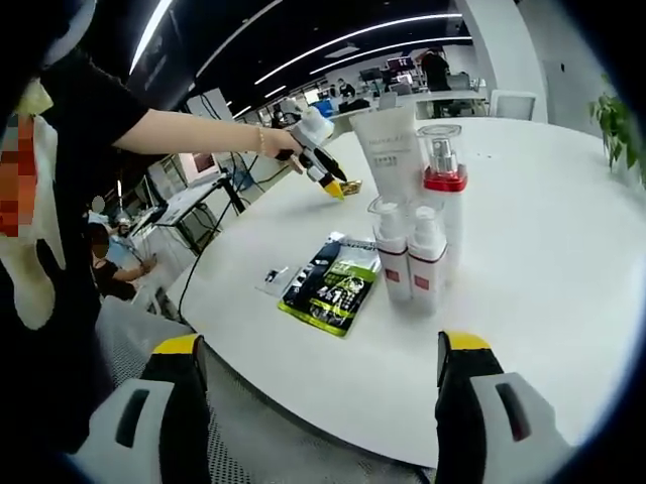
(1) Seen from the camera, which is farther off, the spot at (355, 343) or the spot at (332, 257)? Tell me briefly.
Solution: The spot at (332, 257) is further away.
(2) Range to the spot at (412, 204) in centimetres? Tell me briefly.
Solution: 15.0 centimetres from the camera.
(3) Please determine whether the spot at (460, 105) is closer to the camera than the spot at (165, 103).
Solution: No
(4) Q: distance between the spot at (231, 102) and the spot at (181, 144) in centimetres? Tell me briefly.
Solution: They're about 538.8 centimetres apart.
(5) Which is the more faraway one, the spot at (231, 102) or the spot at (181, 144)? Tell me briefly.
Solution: The spot at (231, 102) is farther.
